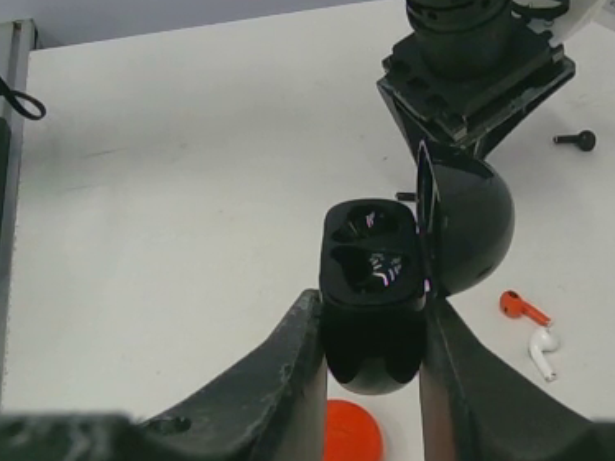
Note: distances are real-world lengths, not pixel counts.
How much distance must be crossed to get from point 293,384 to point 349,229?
0.179 ft

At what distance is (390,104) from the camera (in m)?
0.420

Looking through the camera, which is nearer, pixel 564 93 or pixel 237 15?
pixel 564 93

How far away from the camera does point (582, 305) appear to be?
0.377 meters

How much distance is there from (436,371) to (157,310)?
318 millimetres

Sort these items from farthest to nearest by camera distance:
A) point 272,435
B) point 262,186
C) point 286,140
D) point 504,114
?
point 286,140
point 262,186
point 504,114
point 272,435

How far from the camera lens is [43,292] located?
42.2 cm

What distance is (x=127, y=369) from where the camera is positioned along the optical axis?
371 mm

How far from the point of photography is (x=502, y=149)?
50.1cm

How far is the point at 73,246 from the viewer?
17.78 inches

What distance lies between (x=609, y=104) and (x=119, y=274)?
0.428 m

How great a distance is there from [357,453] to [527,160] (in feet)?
0.941

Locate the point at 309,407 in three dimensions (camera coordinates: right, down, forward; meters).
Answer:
(0.001, 0.027, 0.100)

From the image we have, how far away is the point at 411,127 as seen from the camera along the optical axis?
16.42 inches

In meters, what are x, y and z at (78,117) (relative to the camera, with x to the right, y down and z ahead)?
(-0.195, -0.097, 0.574)

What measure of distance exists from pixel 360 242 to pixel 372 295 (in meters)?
0.015

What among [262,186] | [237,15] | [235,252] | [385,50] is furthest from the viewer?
[237,15]

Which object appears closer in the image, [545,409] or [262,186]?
[545,409]

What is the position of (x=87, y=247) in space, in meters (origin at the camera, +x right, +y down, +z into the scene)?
(-0.146, 0.011, 0.449)

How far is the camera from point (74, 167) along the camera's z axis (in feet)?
1.707

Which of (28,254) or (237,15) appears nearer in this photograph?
(28,254)

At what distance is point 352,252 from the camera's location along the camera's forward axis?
0.131 meters

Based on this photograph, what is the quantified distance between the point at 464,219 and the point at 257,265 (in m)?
0.311
